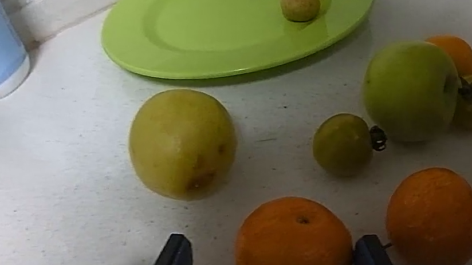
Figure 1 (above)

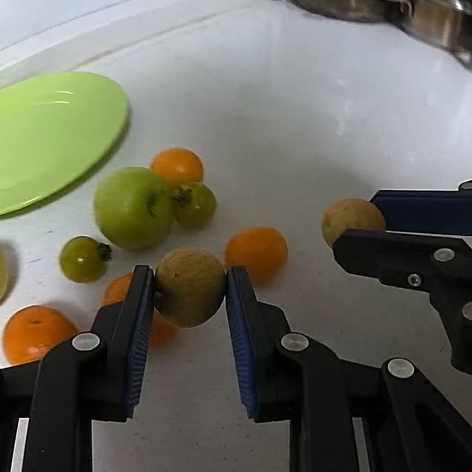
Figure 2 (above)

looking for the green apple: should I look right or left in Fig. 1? right
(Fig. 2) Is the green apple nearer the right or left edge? left
